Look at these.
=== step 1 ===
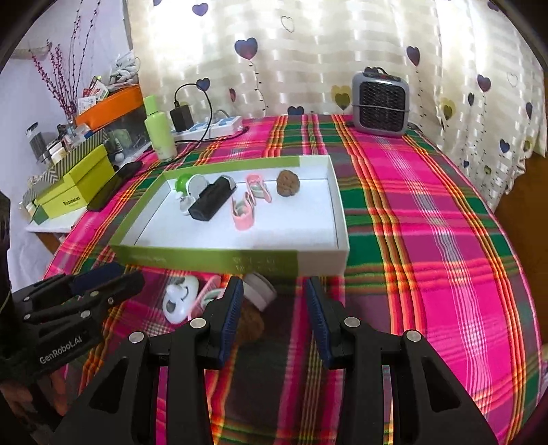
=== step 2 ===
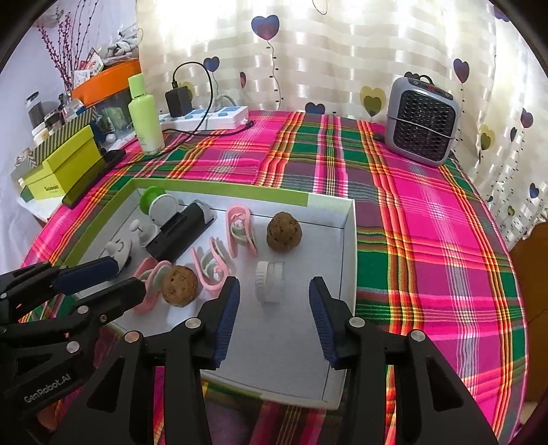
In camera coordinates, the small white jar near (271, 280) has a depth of 13.6 cm.
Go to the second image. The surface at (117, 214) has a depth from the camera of 18.9 cm.
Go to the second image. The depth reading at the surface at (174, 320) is 13.2 cm.
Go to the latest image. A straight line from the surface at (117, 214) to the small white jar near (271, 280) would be 18.7 cm long.
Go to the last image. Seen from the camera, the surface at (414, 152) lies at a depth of 25.5 cm.
